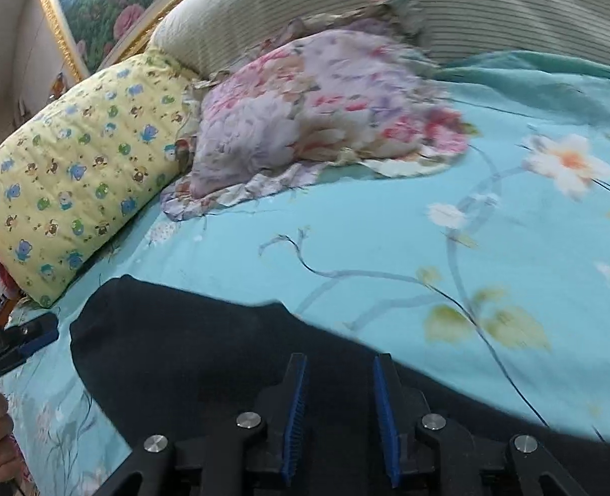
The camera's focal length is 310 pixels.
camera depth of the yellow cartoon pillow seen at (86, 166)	44.2 cm
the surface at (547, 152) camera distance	25.4 cm
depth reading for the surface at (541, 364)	12.9 cm
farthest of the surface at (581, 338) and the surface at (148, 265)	the surface at (148, 265)
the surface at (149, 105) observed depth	50.9 cm
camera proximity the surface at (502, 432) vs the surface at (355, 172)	the surface at (502, 432)
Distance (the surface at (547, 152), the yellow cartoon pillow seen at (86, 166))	68.4 cm
